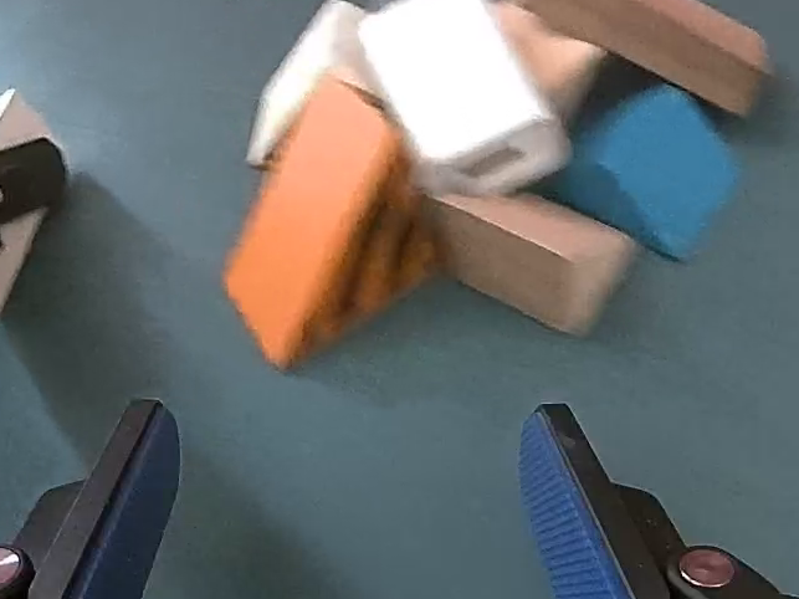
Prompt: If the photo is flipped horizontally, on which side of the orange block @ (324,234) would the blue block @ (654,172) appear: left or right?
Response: left

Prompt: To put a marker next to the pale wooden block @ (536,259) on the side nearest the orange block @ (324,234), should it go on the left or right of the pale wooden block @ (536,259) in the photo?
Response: left

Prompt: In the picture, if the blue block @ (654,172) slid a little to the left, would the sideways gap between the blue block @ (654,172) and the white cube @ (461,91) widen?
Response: no

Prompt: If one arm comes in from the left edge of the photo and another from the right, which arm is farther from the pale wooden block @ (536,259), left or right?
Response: left

